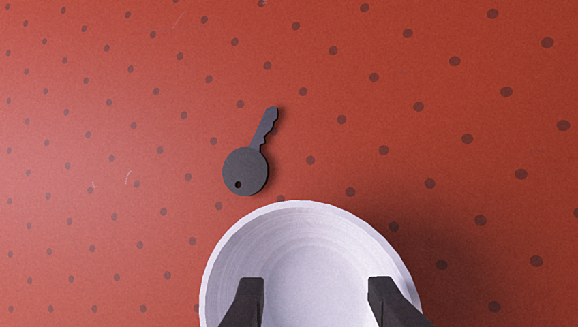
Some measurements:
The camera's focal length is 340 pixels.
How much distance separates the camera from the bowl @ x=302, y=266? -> 16.9 cm
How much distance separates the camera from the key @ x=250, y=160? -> 18.2 cm
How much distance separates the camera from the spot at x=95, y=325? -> 21.0 cm
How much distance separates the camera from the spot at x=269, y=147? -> 18.3 cm
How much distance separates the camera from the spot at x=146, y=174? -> 20.7 cm
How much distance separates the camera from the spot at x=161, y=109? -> 20.7 cm
